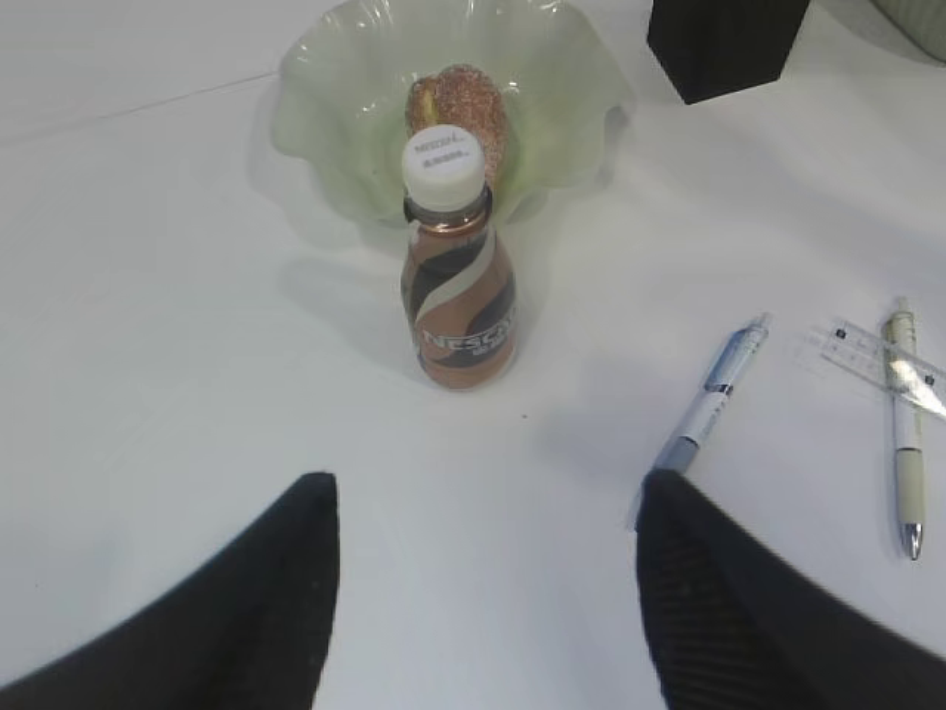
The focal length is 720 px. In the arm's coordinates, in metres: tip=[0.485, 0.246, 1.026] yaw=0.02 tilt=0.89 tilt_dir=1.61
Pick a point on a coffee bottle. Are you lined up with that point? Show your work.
Coffee bottle: at (456, 266)
Spot straight below the gripper: (494, 670)
Offset right in the picture ≈ -0.015 m
Offset up in the picture ≈ 0.147 m
Picture right, in the arm's axes = (cos(yaw), sin(yaw)) = (cos(0.02), sin(0.02)) = (1.000, 0.020)
Picture up, in the arm's axes = (-sin(yaw), cos(yaw)) = (-0.020, 1.000)
Move = offset right × picture right + offset up × picture up = -0.015 × (1.000, 0.020) + 0.147 × (-0.020, 1.000) = (-0.018, 0.147) m
Target = tip + move = (0.485, 0.246) + (-0.018, 0.147) = (0.467, 0.393) m
Distance to move = √((-0.018)² + 0.147²) = 0.148 m
Lined up (within 0.02 m)? 0.148 ≥ 0.02, so no
